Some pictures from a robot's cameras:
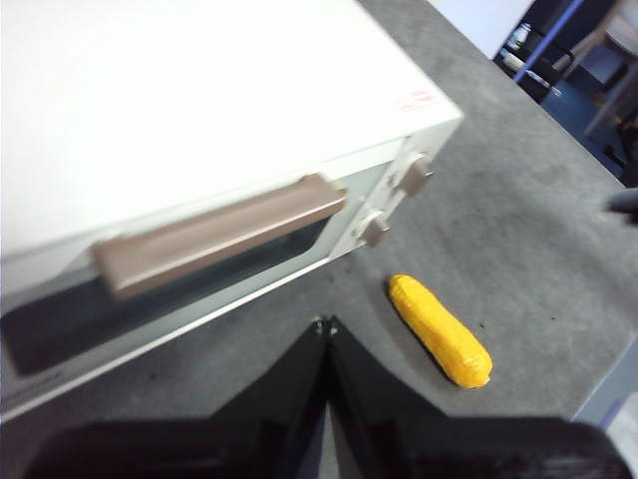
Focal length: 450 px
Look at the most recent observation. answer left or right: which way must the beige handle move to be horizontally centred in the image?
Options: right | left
right

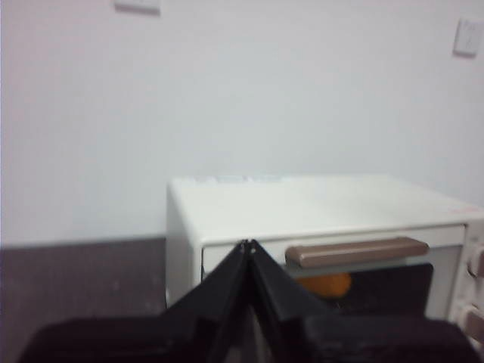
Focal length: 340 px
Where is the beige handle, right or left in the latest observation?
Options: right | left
right

